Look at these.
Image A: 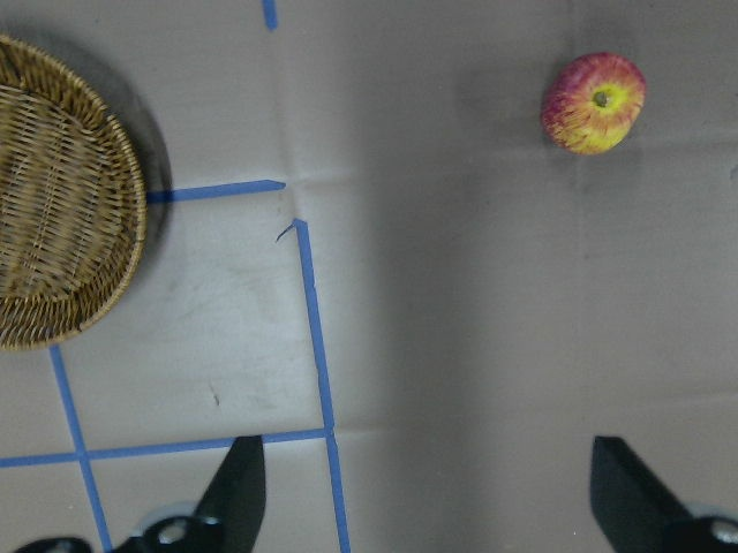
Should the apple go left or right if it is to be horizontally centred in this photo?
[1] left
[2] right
1

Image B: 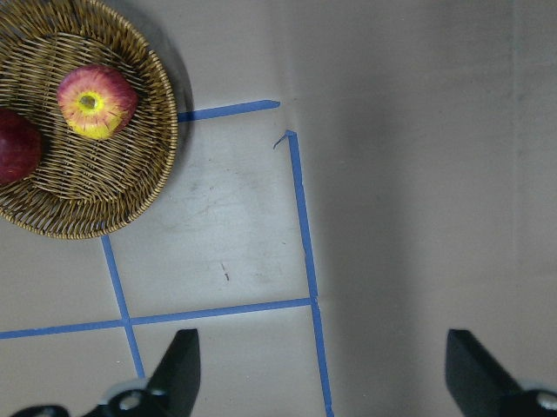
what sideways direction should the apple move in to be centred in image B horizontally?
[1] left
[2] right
2

